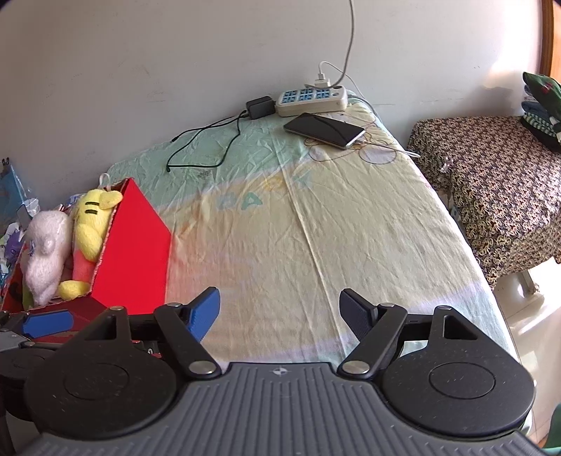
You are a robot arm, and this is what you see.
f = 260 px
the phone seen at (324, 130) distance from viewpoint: 48.7 centimetres
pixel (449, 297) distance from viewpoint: 23.8 centimetres
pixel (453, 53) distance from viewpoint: 54.0 centimetres
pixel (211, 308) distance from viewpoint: 12.2 centimetres
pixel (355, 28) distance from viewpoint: 50.6 centimetres
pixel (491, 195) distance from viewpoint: 44.5 centimetres
